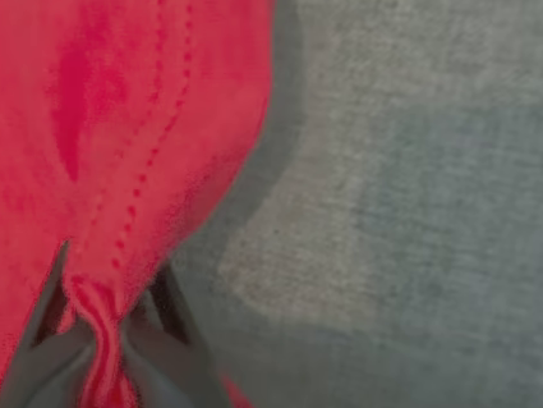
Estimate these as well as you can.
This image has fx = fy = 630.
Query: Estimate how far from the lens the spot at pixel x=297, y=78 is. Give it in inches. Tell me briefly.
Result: The spot at pixel x=297, y=78 has a depth from the camera of 3.8 in.
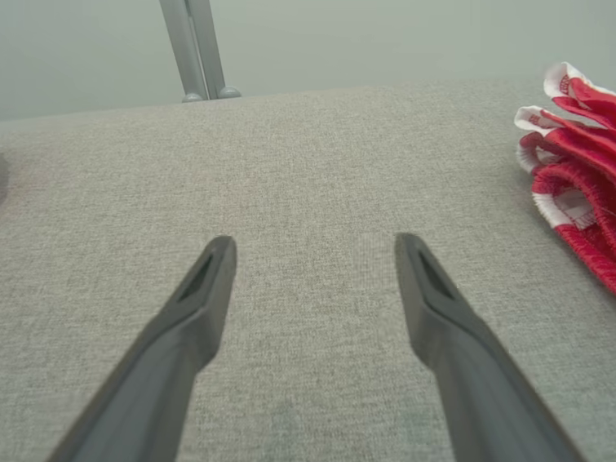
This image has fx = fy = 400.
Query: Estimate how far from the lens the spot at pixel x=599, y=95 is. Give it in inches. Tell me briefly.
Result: The spot at pixel x=599, y=95 has a depth from the camera of 8.3 in.
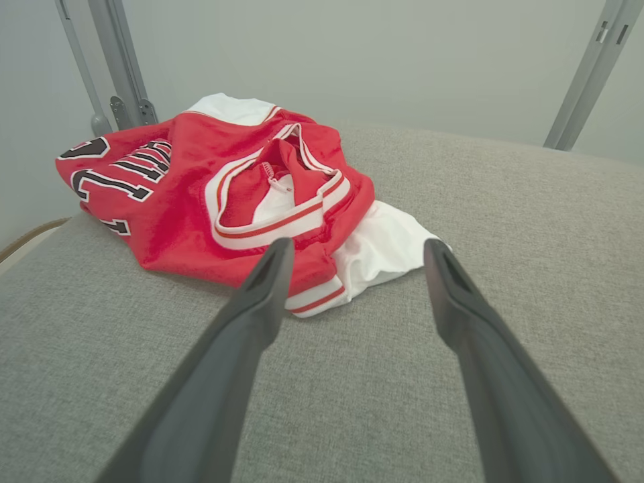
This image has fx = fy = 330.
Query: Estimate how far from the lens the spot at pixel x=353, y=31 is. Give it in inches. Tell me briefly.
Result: The spot at pixel x=353, y=31 has a depth from the camera of 23.7 in.
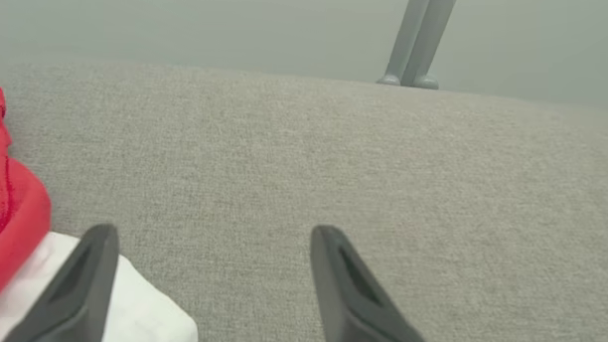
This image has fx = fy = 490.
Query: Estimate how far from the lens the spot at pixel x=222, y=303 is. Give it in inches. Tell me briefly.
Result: The spot at pixel x=222, y=303 has a depth from the camera of 7.0 in.
